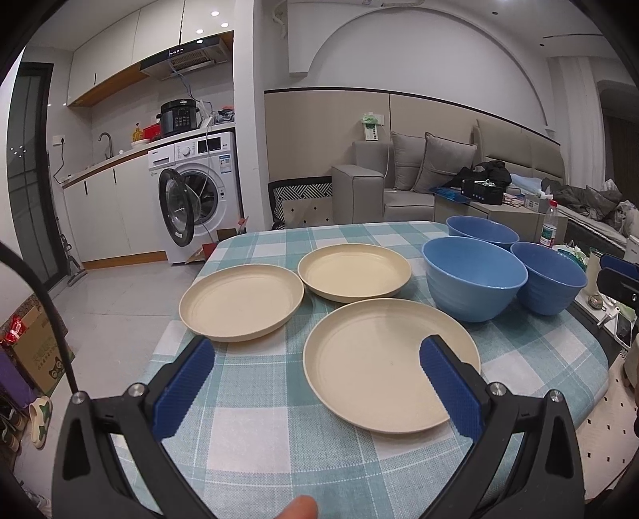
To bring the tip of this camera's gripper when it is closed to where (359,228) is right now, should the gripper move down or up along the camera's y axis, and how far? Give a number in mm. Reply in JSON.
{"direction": "up", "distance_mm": 140}

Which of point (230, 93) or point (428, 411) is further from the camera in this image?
point (230, 93)

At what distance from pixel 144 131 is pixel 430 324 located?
94.21 inches

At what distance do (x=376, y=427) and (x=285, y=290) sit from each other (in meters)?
0.263

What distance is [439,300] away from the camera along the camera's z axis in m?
0.301

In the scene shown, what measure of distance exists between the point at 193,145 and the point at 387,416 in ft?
5.201

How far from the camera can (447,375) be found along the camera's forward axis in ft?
0.261

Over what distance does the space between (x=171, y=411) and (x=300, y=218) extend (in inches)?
81.13

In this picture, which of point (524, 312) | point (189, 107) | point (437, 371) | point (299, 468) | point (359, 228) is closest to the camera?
point (437, 371)

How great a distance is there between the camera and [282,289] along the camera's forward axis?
40.0cm

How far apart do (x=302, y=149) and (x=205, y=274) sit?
5.467 feet

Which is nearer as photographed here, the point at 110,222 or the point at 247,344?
the point at 247,344

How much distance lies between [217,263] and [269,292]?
19.9 cm

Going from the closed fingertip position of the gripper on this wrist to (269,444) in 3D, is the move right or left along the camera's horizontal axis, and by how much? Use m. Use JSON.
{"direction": "left", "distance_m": 0.043}

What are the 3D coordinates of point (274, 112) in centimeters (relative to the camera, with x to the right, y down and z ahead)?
(-35.0, -123.0, 166.9)

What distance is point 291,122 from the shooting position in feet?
5.646

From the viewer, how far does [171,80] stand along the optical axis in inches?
55.88

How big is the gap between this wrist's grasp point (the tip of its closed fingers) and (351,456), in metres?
0.135

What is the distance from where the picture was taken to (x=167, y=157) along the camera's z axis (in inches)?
48.16

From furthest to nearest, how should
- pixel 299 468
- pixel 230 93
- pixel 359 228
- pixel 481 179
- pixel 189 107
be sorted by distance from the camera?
pixel 230 93
pixel 481 179
pixel 189 107
pixel 359 228
pixel 299 468

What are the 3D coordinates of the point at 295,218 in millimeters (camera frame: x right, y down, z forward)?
(-188, -403, 2067)

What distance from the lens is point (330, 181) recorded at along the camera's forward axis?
1.939 metres

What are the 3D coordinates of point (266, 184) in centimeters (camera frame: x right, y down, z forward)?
(-37.7, -59.5, 169.8)

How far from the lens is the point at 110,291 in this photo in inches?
49.92

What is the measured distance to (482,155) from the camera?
1.737 m

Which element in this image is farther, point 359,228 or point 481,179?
point 481,179

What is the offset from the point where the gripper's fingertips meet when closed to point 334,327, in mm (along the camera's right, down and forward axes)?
(22, 43, 167)
